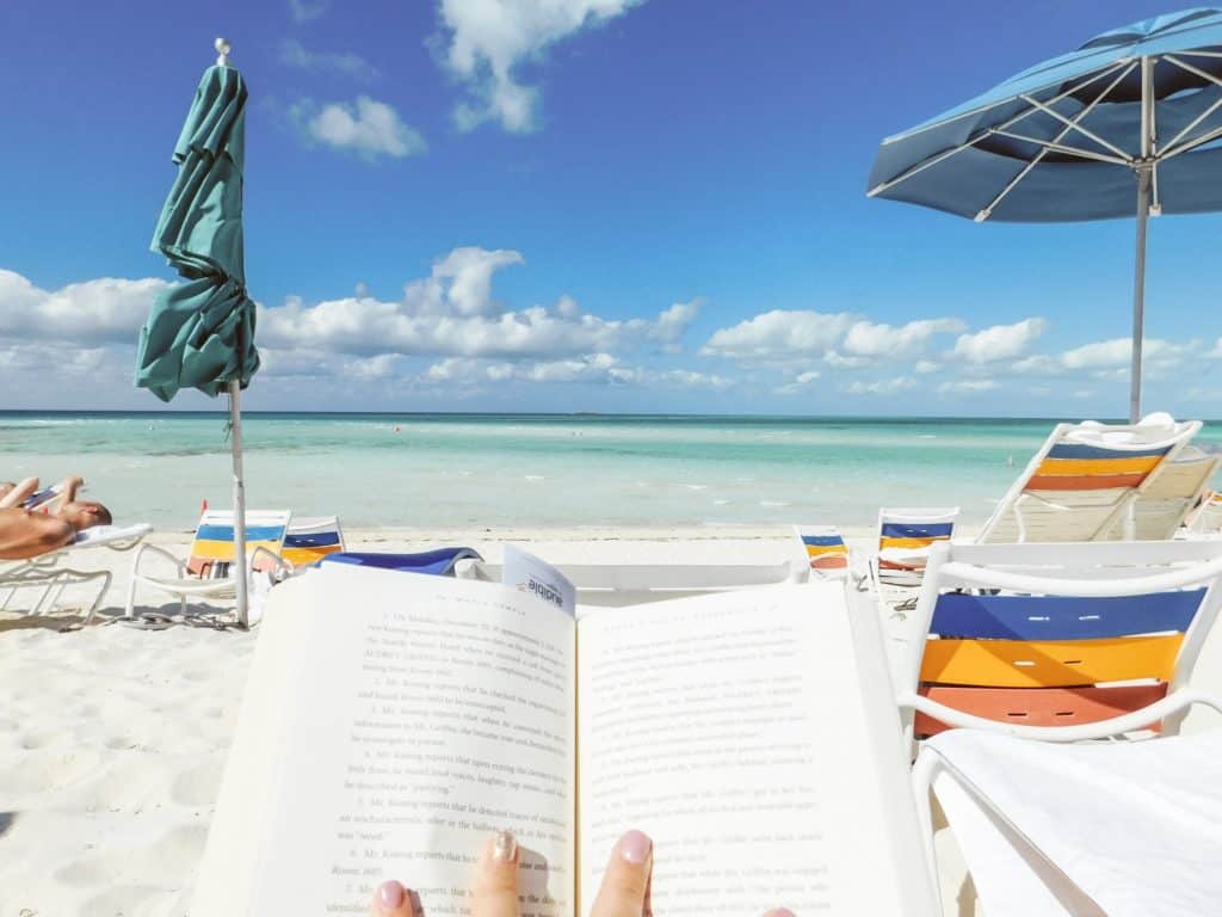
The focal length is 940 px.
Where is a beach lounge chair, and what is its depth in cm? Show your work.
Position in the image: (655, 578)
Endpoints: (460, 576), (809, 576)
Apparent span = 809 - 460 = 349 px
True span ~ 61.6 cm
Distance from the camera = focal length * true span / apparent span = 940 * 61.6 / 349 = 165.9 cm
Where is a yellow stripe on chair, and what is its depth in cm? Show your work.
Position in the image: (1050, 660)
Endpoints: (923, 665), (1177, 656)
Apparent span = sqrt((1177 - 923)**2 + (665 - 656)**2) = 254 px
True span ~ 49.1 cm
Distance from the camera = focal length * true span / apparent span = 940 * 49.1 / 254 = 181.7 cm
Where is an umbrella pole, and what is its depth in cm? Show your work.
Position in the image: (1139, 294)
Endpoints: (1134, 420), (1143, 166)
Apparent span = sqrt((1143 - 1134)**2 + (420 - 166)**2) = 254 px
True span ~ 110.1 cm
Distance from the camera = focal length * true span / apparent span = 940 * 110.1 / 254 = 407.5 cm
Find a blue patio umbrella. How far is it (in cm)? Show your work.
Position in the image: (209, 272)
Endpoints: (218, 38), (239, 620)
Apparent span = sqrt((239 - 218)**2 + (620 - 38)**2) = 582 px
True span ~ 233.9 cm
Distance from the camera = focal length * true span / apparent span = 940 * 233.9 / 582 = 377.8 cm
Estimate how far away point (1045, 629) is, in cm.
178.4
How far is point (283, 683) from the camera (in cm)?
117.4
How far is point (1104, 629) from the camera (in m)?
1.778
